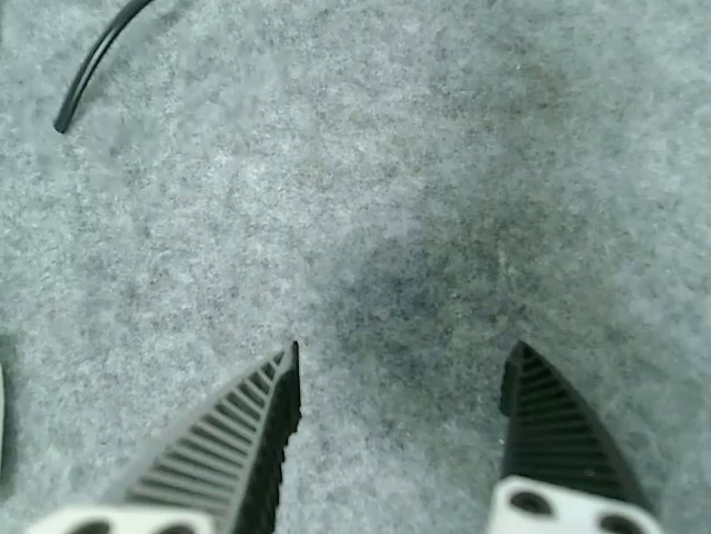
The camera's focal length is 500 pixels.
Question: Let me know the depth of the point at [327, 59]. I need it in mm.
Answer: 163mm

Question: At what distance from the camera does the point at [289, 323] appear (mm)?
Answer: 155mm

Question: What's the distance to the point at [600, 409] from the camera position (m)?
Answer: 0.144m

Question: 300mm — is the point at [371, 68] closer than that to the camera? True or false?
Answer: True

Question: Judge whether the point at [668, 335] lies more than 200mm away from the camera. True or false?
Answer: False

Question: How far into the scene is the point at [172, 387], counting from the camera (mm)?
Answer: 156mm

